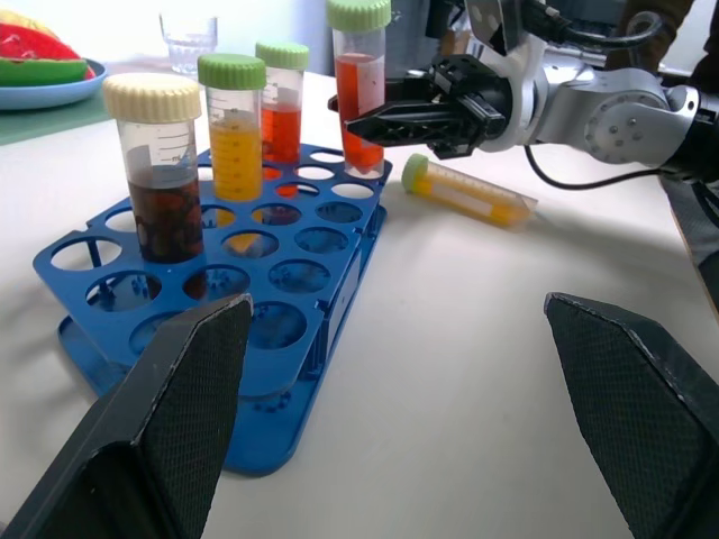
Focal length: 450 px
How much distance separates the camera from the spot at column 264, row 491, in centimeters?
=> Close to 16.7 centimeters.
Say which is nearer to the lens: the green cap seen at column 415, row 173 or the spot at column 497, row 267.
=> I'd say the spot at column 497, row 267.
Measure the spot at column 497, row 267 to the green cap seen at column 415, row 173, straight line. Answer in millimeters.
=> Roughly 128 millimeters in a straight line.
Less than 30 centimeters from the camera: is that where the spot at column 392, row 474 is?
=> Yes.
